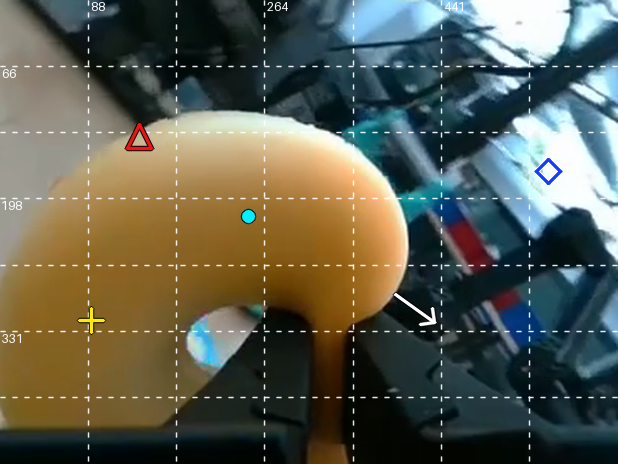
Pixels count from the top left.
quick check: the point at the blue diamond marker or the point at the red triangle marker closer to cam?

The point at the red triangle marker is closer.

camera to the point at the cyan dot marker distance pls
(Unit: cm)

Approximately 8.8 cm.

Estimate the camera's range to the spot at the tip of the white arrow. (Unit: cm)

It's 84.1 cm away.

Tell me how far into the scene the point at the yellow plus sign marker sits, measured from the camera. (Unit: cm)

Its depth is about 8.9 cm.

